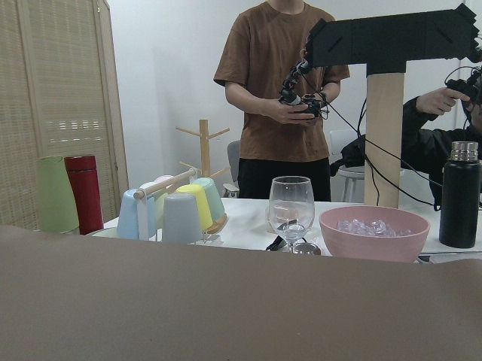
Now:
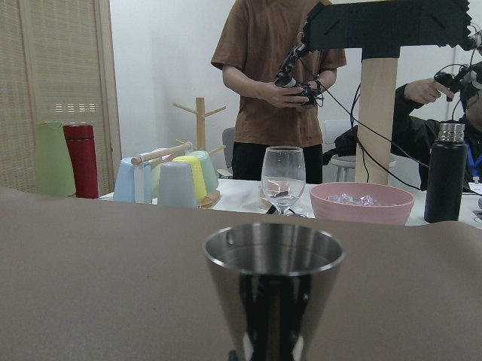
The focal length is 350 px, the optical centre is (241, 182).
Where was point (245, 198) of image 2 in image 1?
[252, 221]
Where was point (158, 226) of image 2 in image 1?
[162, 270]
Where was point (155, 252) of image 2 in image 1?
[158, 306]
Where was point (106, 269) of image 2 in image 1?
[106, 331]
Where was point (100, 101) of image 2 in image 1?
[104, 120]
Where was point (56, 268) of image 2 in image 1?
[54, 331]
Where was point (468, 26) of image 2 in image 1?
[476, 38]
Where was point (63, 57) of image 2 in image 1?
[66, 79]
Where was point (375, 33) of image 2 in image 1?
[380, 48]
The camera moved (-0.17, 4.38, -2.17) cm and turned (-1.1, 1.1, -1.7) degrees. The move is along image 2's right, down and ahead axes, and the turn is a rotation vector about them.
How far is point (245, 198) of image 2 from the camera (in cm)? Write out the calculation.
Match in image 1: (252, 221)
Lens distortion: small
With the camera's turn undone = (252, 221) rotated by (1.1, -1.1, 1.7) degrees = (244, 214)
Parallax in y = 214 - 198 = 16 px
Pixels from centre = 214 - 182 = 32 px
Depth = (focal length * move down - pixels from centre * move ahead) / parallax = (350 * 4.38 - 32 * (-2.17)) / 16 = (1533 - (-69.44)) / 16 = 1602.44 / 16 = 100.2 cm
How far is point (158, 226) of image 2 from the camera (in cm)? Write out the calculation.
Match in image 1: (162, 270)
Lens distortion: small
With the camera's turn undone = (162, 270) rotated by (1.1, -1.1, 1.7) degrees = (153, 261)
Parallax in y = 261 - 226 = 35 px
Pixels from centre = 261 - 182 = 79 px
Depth = (focal length * move down - pixels from centre * move ahead) / parallax = (350 * 4.38 - 79 * (-2.17)) / 35 = (1533 - (-171.43)) / 35 = 1704.43 / 35 = 48.7 cm
